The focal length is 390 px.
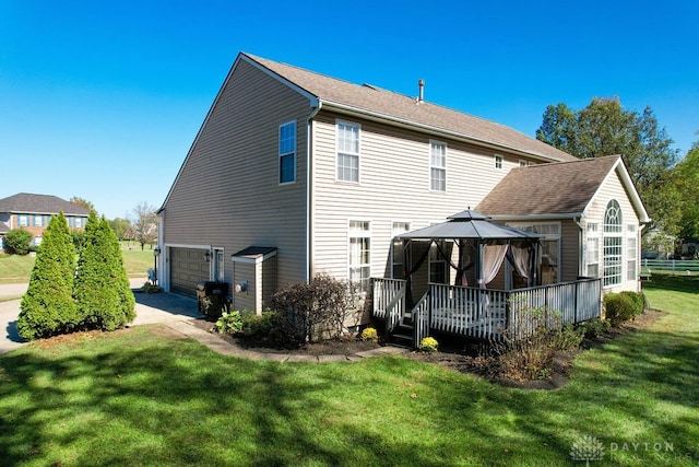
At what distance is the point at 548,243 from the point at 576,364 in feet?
16.5

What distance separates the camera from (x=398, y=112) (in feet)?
37.9

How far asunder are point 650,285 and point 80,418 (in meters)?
26.5

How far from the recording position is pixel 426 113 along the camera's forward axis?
44.9ft

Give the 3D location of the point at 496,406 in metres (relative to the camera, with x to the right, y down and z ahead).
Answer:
(2.21, 2.60, 5.86)

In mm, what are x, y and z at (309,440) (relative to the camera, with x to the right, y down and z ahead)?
(-492, 2546, 4805)

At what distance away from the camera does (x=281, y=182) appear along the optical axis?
34.6 ft

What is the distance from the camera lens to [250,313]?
33.3 feet

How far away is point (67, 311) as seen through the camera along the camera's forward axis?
9.27m

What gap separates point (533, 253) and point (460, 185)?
3.69 metres

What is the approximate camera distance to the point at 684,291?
19.5 metres

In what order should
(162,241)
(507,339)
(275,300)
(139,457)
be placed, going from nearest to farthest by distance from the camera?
(139,457) → (507,339) → (275,300) → (162,241)

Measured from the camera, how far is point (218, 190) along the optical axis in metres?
13.5

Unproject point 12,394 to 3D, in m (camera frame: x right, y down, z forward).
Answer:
(-5.33, 2.54, 6.16)

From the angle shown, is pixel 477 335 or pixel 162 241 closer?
pixel 477 335

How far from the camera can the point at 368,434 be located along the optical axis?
4.96 metres

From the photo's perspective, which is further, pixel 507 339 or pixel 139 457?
pixel 507 339

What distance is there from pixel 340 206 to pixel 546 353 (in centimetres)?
562

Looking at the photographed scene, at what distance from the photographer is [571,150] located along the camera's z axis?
29906 millimetres

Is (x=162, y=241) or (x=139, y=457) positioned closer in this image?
(x=139, y=457)

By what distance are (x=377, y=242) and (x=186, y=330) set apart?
18.5 feet

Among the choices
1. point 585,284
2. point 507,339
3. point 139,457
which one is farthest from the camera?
point 585,284

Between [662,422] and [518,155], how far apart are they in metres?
11.9
